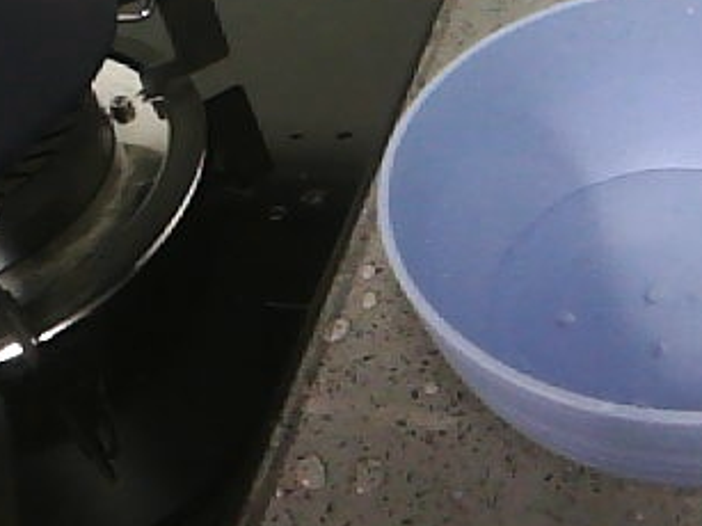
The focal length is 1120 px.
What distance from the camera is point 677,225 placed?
1.091 feet

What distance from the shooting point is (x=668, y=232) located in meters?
0.333

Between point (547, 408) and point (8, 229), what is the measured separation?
21.0cm

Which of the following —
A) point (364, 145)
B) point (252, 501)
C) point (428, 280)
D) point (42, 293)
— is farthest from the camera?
point (364, 145)

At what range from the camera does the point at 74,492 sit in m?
0.330

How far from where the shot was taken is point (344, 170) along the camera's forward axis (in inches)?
15.65

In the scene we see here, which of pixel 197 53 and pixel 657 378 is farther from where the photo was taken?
pixel 197 53

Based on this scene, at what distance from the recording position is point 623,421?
22.9 centimetres

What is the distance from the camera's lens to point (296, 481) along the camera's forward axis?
1.057 ft

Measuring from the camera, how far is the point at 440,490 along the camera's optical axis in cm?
30.9

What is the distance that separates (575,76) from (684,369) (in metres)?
0.089

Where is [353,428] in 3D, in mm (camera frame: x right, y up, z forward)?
(1, -48, 329)

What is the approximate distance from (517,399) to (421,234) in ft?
0.238

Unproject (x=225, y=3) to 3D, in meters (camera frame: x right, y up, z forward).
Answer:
(-0.056, 0.114, 0.486)

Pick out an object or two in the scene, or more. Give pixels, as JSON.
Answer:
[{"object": "glossy black hob", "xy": [305, 72]}]

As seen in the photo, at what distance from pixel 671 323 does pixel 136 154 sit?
20.3cm

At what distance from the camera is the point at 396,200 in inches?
11.50

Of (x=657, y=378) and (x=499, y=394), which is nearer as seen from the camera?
(x=499, y=394)
